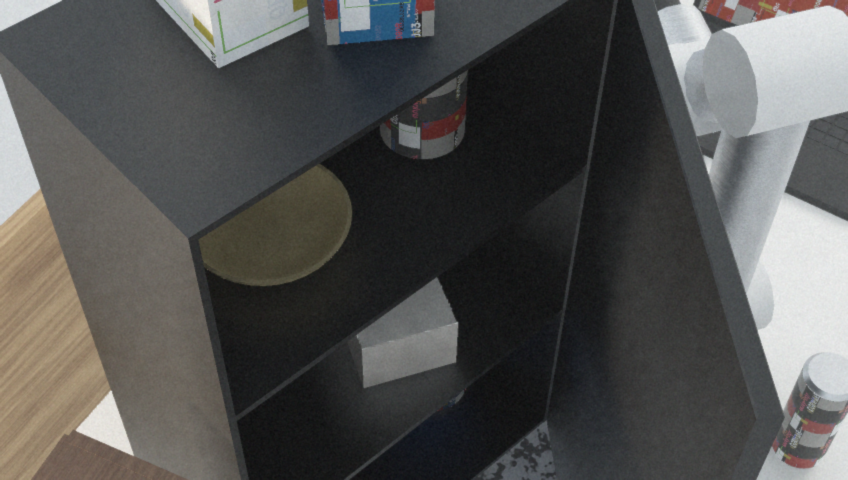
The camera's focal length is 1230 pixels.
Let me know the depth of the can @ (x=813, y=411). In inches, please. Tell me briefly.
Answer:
The can @ (x=813, y=411) is at a depth of 44.3 inches.
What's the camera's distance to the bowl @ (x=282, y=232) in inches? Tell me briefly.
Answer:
From the lens, the bowl @ (x=282, y=232) is about 35.0 inches away.
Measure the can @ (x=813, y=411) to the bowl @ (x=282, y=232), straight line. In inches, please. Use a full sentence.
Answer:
In the real scene, the can @ (x=813, y=411) and the bowl @ (x=282, y=232) are separated by 21.3 inches, point to point.
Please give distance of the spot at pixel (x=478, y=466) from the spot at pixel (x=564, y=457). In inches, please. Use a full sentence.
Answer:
As the crow flies, the spot at pixel (x=478, y=466) to the spot at pixel (x=564, y=457) is 3.9 inches.
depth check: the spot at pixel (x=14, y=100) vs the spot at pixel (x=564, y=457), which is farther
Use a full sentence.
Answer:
Of the spot at pixel (x=14, y=100) and the spot at pixel (x=564, y=457), the one sitting further away is the spot at pixel (x=564, y=457).
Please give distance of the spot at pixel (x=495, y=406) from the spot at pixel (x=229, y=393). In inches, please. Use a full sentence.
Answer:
distance from the spot at pixel (x=495, y=406) to the spot at pixel (x=229, y=393) is roughly 20.1 inches
